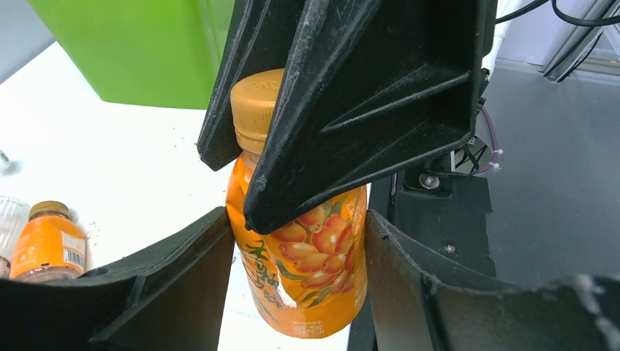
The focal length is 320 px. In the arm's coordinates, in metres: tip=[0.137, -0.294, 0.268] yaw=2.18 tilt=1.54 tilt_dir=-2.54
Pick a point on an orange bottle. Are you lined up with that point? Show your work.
Orange bottle: at (304, 263)
Going straight down, the gripper lands at: (297, 215)
Gap right in the picture ~ 0.004 m
Gap up in the picture ~ -0.029 m
Picture right, in the arm's axes = (cos(yaw), sin(yaw)) = (cos(2.18), sin(2.18)) = (-0.572, 0.820)
Picture up, in the arm's axes = (-sin(yaw), cos(yaw)) = (-0.820, -0.572)
Move = gap right * picture right + gap up * picture up = 0.004 * (-0.572, 0.820) + (-0.029) * (-0.820, -0.572) = (0.021, 0.020) m
New position = tip + move = (0.137, -0.294) + (0.021, 0.020) = (0.158, -0.274) m
Length of the move = sqrt(0.021**2 + 0.020**2) = 0.029 m
Lined up (within 0.02 m)? 0.029 >= 0.02, so no
